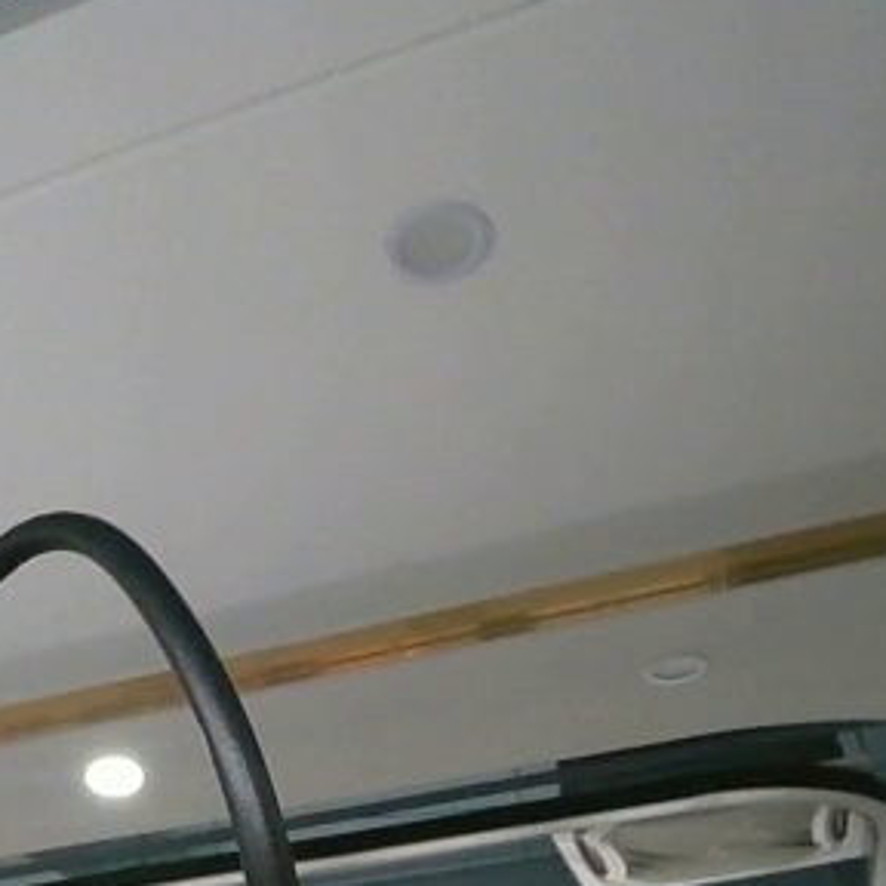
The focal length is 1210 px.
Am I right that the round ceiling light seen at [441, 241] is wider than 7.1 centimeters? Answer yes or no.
yes
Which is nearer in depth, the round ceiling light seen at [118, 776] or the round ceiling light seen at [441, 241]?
the round ceiling light seen at [441, 241]
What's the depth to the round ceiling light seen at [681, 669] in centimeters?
around 247.3 centimeters
